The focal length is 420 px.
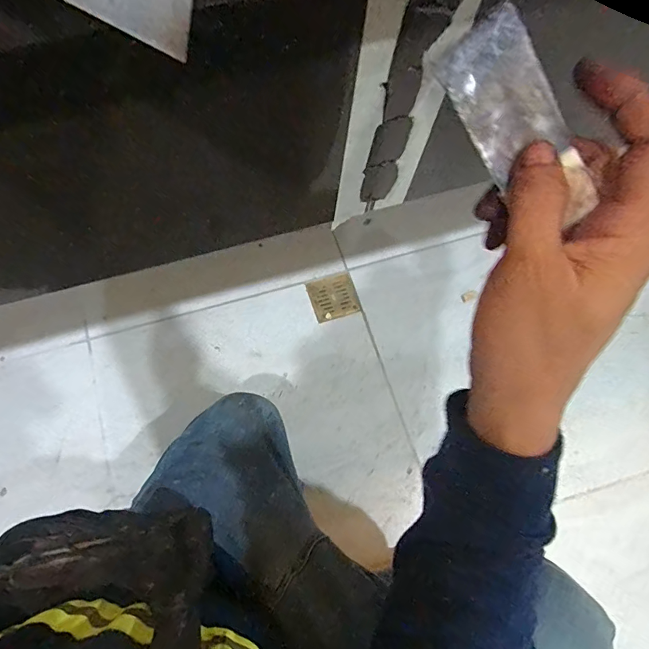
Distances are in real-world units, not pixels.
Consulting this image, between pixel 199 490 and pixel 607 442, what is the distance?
83.7 cm

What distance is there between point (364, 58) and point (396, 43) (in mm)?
16

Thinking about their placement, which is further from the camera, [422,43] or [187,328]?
[187,328]

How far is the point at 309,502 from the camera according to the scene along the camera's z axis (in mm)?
756

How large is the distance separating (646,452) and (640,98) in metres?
0.949

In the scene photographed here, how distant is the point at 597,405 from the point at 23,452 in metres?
1.218

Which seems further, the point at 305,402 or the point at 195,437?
the point at 305,402

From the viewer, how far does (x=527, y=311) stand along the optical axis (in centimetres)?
18.9

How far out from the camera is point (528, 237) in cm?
18.7

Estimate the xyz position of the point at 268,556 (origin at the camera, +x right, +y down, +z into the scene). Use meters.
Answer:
(-0.064, 0.263, 0.459)

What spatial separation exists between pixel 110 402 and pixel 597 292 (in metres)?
0.897

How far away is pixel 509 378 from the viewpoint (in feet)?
0.665

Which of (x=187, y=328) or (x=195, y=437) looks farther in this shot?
(x=187, y=328)

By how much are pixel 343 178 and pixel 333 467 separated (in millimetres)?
678

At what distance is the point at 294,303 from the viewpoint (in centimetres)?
97.4

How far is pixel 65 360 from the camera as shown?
0.880 m

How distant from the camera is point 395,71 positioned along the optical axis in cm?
22.6

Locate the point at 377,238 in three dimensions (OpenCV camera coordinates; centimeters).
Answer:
(13.1, -21.4, 110.6)

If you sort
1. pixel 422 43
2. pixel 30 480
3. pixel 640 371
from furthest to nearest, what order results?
pixel 640 371
pixel 30 480
pixel 422 43

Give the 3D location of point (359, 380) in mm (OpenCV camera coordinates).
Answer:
(73, 125, 913)

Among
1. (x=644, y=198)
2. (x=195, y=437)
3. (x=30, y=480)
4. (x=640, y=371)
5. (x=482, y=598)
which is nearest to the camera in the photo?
(x=644, y=198)

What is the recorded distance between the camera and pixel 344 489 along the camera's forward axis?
0.833m

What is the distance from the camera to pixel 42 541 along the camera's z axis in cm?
37.0
